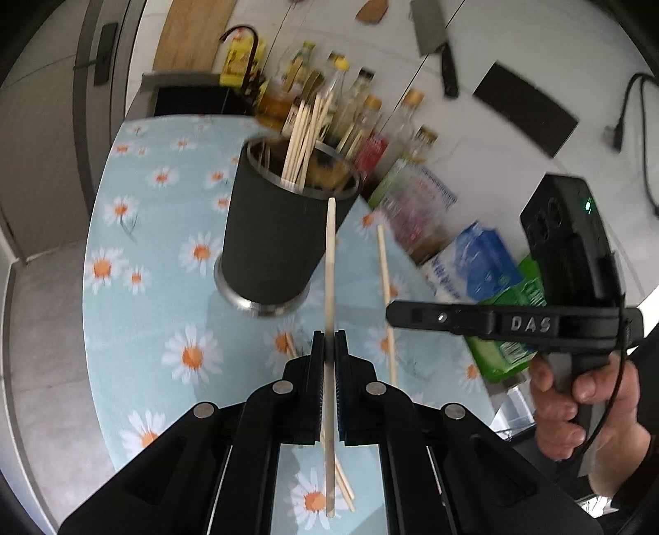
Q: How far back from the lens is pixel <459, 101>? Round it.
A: 0.33 m
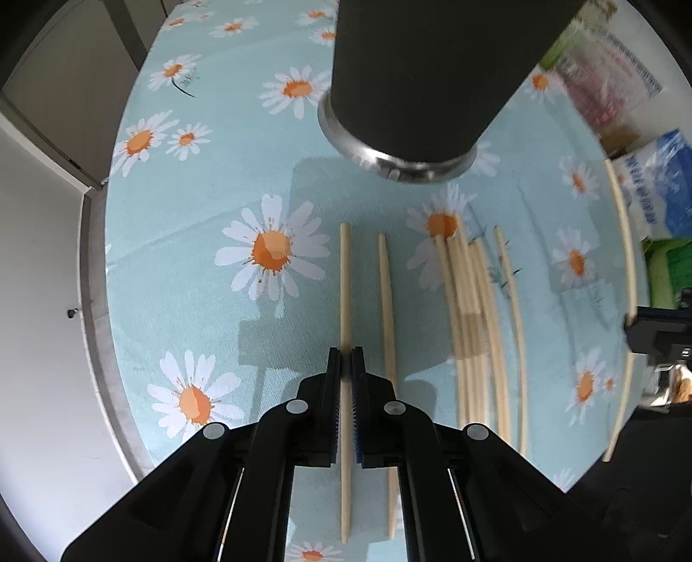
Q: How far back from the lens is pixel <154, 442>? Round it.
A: 0.11 m
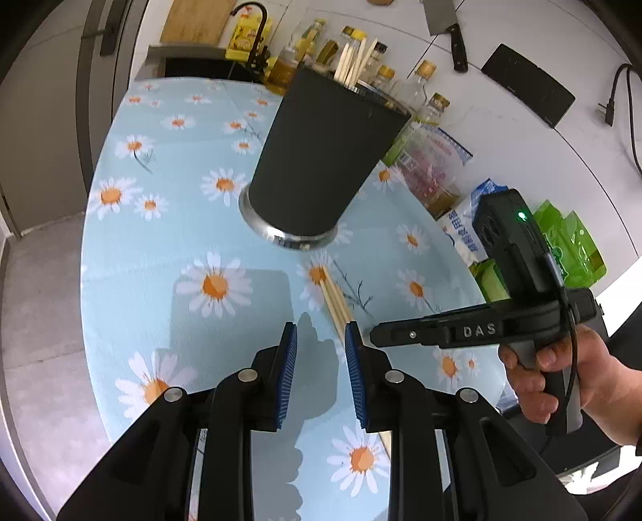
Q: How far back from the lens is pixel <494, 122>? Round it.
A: 0.30 m
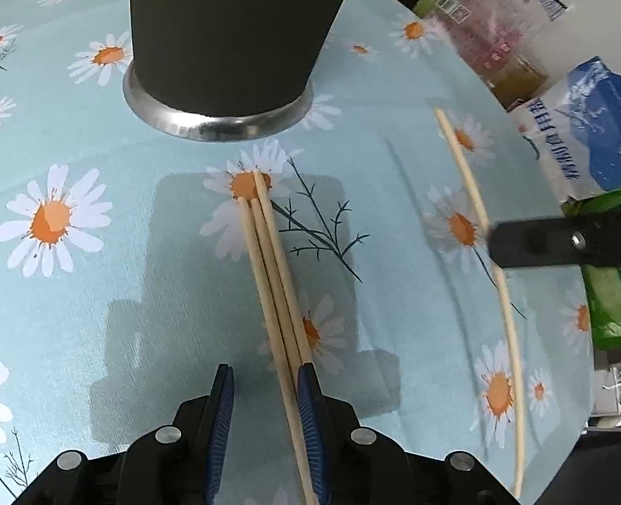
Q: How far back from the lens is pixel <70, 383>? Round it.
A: 0.10 m
